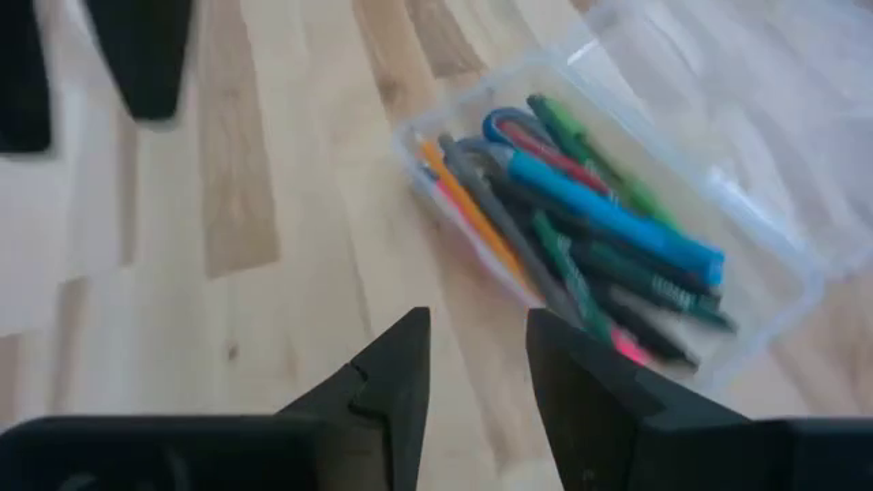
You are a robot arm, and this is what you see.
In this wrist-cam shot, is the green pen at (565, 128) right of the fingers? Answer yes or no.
Yes.

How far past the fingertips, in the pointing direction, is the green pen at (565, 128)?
19.8 cm.

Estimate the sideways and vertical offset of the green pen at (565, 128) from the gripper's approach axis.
Right: 7.0 cm; up: 2.8 cm.

